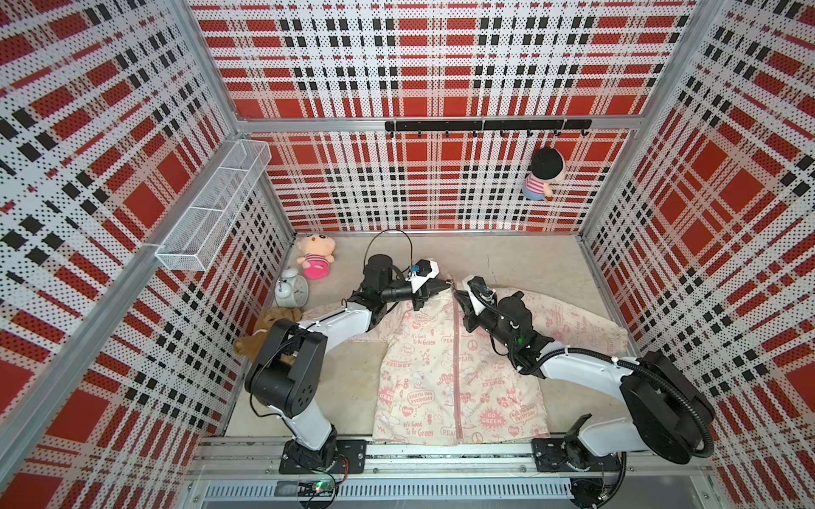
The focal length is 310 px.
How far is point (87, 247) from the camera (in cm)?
52.5
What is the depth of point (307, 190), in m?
1.12
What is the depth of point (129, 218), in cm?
59.9
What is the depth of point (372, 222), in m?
1.27
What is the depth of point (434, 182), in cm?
111.6
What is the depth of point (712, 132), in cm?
72.3
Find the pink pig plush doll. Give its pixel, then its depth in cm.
(317, 250), 110.3 cm
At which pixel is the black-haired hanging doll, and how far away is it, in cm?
(548, 163), 93.9 cm
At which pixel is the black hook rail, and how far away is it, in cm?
(418, 125), 89.5 cm
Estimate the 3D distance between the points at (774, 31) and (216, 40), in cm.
119.8
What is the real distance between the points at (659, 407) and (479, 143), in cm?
82.6
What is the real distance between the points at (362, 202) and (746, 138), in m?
1.06
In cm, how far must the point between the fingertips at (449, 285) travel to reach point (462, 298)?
5.1
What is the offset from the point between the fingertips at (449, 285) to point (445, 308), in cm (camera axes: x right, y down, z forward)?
-0.7, 6.8, 6.3
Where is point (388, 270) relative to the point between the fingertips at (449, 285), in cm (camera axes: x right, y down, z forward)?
-14.6, -4.1, -10.3
